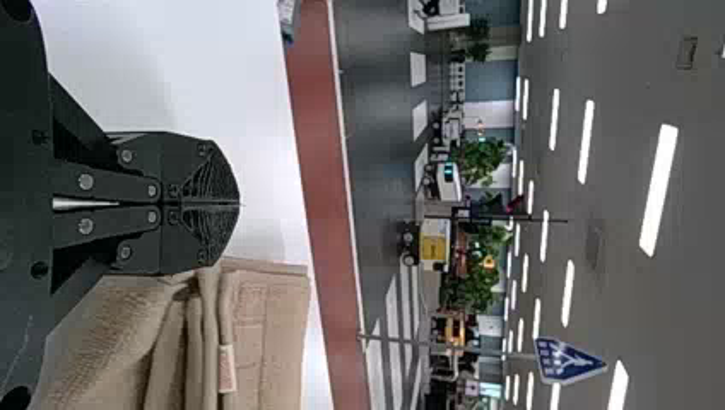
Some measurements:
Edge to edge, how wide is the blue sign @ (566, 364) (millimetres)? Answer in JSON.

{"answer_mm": 479}

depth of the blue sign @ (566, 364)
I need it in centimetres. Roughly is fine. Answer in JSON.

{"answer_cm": 283}

